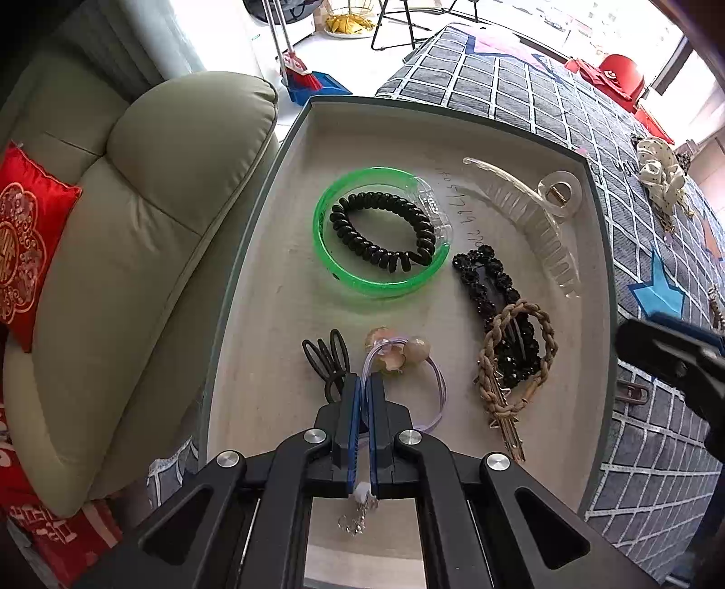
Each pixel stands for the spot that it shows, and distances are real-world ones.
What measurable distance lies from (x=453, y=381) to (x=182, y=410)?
61.1 centimetres

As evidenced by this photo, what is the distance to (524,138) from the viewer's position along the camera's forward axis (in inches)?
5.80

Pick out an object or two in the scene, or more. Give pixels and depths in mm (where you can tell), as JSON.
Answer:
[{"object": "black spiral hair tie", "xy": [383, 231]}, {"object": "green bangle", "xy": [348, 281]}, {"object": "shallow beige tray", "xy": [272, 281], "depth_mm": 154}, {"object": "lilac cord", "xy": [439, 378]}, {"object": "beige sofa", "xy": [127, 253], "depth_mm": 266}, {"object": "black beaded clip", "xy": [480, 276], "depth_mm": 149}]

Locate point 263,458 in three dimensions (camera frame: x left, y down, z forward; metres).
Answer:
(0.030, 0.044, 0.071)

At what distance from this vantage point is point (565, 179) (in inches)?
5.20

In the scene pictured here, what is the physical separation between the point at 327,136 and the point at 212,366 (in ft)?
0.549

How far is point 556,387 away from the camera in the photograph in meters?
0.138

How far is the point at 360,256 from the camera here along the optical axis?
0.155 metres

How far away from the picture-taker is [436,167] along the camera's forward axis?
17.0 centimetres

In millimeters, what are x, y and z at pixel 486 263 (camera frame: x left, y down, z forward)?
(-70, -26, 150)

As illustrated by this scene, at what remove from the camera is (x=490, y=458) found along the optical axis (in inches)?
2.57

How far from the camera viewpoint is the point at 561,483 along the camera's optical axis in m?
0.121

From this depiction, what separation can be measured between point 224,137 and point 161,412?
0.516 m

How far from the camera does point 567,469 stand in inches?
4.80

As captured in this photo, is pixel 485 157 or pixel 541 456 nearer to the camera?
pixel 541 456

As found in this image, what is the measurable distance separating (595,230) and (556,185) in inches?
1.61

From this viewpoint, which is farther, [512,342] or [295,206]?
[295,206]
